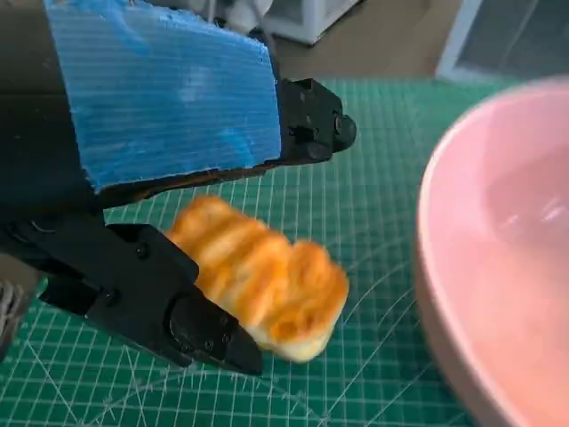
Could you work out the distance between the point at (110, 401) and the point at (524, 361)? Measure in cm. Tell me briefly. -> Somewhere around 22.0 centimetres.
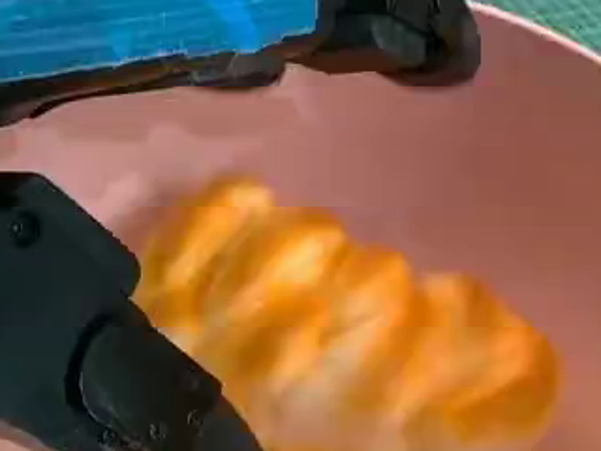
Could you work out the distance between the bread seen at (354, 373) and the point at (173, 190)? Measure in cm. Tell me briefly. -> Somewhere around 8.5 centimetres.
